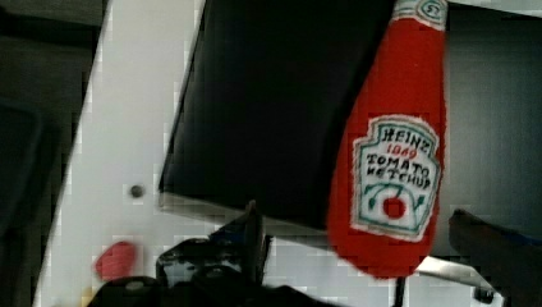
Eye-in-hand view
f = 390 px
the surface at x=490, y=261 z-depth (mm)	140
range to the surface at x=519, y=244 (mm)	126
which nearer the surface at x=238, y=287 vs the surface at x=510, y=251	surface at x=238, y=287
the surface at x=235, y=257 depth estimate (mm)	113
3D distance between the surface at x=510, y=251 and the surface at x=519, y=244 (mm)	4
